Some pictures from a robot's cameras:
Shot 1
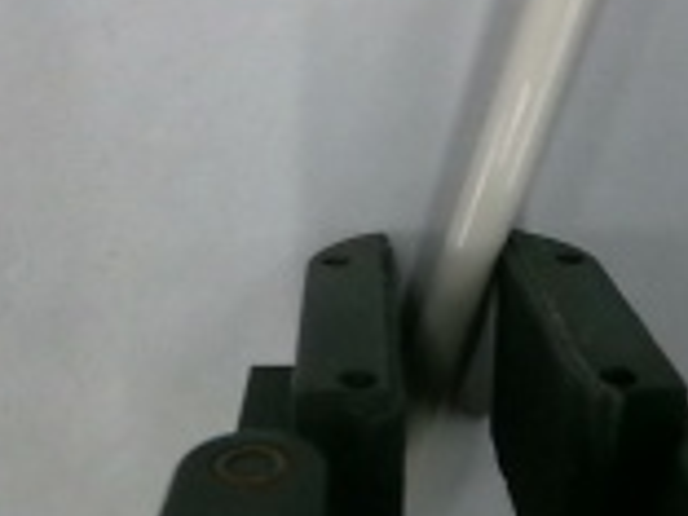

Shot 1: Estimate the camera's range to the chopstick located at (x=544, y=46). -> Roughly 10 cm
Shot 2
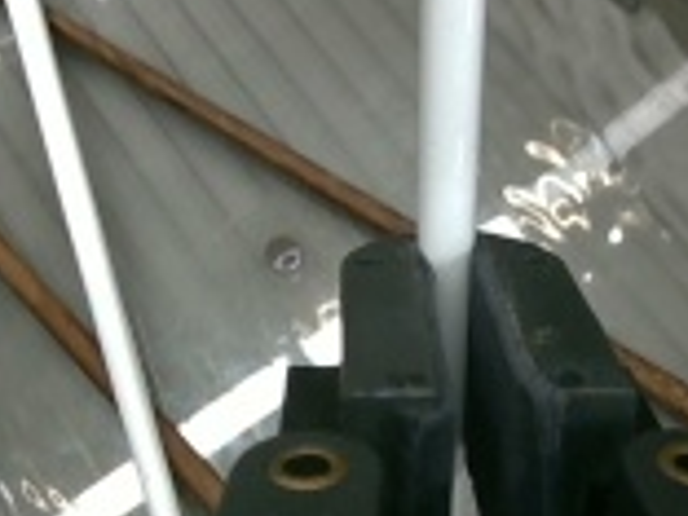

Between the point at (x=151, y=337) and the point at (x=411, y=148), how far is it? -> Roughly 7 cm
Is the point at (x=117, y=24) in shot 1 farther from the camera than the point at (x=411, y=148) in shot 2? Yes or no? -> No
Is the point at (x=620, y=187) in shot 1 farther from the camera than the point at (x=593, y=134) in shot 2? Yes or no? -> No
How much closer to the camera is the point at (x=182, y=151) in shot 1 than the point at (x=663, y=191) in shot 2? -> 10 cm
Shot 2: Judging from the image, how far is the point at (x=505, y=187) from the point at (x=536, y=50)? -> Roughly 3 cm
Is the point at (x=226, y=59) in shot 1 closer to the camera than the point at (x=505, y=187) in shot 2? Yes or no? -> Yes
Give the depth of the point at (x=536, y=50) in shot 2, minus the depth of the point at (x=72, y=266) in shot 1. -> 11 cm
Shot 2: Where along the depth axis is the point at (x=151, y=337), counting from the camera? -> Roughly 20 cm
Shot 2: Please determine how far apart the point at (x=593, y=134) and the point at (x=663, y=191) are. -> Roughly 2 cm
